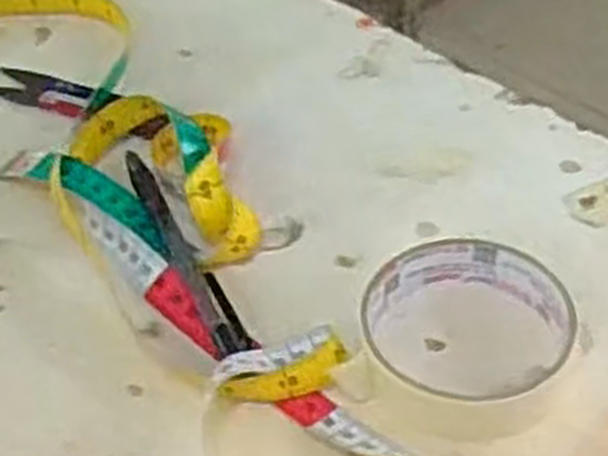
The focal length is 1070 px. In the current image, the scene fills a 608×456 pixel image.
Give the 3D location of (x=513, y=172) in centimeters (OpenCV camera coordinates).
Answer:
(9.7, -2.6, 50.3)

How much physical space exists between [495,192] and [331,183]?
75 millimetres

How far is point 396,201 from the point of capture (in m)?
0.496

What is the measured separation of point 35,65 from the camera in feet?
1.903

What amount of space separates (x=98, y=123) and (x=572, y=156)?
0.226 meters

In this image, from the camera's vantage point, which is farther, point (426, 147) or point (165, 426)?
point (426, 147)

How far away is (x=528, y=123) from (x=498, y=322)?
0.410 feet

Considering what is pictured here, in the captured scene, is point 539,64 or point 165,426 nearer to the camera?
point 165,426

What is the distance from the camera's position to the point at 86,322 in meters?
0.451

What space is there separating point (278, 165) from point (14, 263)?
13.1 cm

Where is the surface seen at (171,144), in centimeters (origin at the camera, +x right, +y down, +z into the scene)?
(-6.3, -4.0, 51.1)

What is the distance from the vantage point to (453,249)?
0.451 metres

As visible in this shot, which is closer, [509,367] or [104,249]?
[509,367]

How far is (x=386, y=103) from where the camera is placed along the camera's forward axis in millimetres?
538

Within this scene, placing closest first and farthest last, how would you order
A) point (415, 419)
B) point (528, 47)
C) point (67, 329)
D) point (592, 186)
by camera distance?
point (415, 419), point (67, 329), point (592, 186), point (528, 47)

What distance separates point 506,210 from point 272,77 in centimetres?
14.8

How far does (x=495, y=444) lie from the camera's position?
0.401m

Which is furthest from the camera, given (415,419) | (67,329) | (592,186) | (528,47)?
(528,47)

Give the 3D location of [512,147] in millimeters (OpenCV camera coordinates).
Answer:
(98, -38, 513)

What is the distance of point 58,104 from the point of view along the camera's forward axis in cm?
55.7

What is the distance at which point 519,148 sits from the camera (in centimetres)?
51.2

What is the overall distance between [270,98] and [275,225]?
0.301 ft

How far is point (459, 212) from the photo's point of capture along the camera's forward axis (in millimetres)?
489
